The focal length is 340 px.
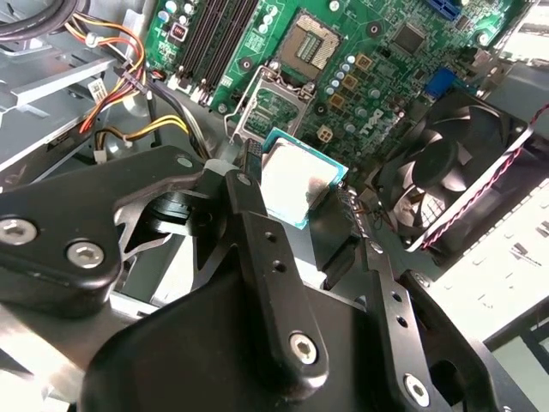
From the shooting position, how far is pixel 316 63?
279 mm

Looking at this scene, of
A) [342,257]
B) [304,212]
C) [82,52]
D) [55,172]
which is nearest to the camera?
[342,257]

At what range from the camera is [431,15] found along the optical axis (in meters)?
0.261

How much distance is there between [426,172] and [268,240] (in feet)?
0.561

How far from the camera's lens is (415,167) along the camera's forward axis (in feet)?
0.773

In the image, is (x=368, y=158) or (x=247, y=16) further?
(x=368, y=158)

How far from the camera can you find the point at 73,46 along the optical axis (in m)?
0.274

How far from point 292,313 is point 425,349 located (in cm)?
5.9

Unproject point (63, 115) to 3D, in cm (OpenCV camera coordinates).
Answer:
(-16.4, -6.9, 26.2)

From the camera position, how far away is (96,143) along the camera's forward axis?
0.313 metres

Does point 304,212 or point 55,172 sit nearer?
point 304,212

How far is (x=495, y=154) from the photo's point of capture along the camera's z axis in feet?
0.583

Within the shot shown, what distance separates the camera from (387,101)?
297 mm

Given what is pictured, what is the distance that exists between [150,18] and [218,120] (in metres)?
0.097

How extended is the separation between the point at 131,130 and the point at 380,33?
0.778 feet

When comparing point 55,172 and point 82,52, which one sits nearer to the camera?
point 82,52

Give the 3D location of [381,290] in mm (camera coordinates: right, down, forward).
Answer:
(30, 24, 95)

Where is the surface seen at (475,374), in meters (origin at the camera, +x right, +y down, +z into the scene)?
(0.053, 0.045, 0.088)

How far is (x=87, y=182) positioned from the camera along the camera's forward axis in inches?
3.14

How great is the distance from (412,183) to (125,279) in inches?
8.29

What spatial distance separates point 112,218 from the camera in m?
0.074

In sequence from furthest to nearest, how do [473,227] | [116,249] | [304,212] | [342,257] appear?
[473,227] > [304,212] > [342,257] > [116,249]

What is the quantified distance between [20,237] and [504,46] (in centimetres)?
31.6
